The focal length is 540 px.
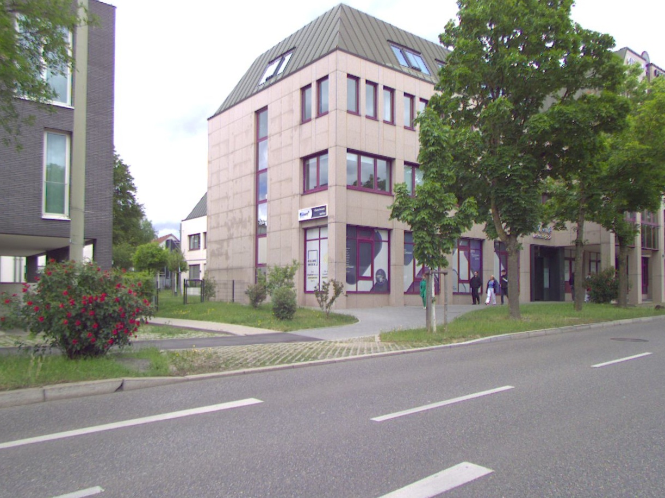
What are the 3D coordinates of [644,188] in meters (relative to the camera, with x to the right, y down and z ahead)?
(14.43, -2.66, 26.79)

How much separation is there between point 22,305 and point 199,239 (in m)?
51.3

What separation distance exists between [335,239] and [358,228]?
67.5 inches

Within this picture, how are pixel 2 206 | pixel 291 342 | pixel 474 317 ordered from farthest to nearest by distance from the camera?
pixel 474 317, pixel 2 206, pixel 291 342

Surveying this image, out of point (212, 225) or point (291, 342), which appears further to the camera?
point (212, 225)

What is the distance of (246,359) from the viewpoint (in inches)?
373

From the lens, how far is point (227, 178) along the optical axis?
31.1 meters

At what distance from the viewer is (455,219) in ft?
49.8

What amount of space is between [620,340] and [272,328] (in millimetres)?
9349

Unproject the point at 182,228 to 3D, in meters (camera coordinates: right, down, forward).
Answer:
(-17.19, -2.25, 60.55)

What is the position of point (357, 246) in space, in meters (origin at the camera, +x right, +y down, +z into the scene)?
(1.10, -0.09, 24.86)

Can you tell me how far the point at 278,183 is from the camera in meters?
27.2

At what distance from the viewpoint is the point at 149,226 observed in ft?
236

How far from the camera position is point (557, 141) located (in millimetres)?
18895

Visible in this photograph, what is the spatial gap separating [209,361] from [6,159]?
10.7m

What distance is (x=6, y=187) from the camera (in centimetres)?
1513

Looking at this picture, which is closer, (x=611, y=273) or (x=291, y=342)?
(x=291, y=342)

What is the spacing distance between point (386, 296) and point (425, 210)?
1153cm

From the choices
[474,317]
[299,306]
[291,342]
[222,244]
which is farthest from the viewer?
[222,244]

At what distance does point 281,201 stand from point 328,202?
3.63 meters

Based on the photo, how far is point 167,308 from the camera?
25.5m

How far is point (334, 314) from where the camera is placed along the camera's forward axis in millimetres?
20231

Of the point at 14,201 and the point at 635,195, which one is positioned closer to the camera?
the point at 14,201
